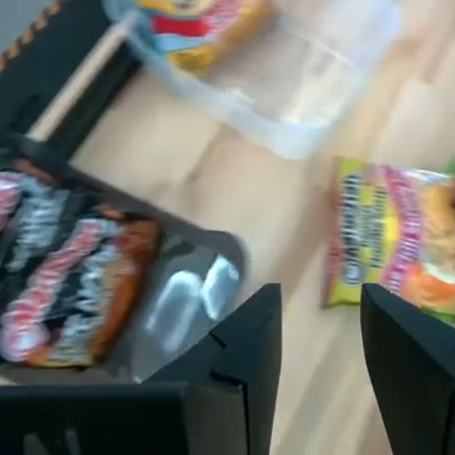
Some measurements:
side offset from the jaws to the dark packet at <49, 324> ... left 15 cm
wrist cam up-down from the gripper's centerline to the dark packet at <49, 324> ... down 8 cm
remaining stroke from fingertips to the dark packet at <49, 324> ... 11 cm
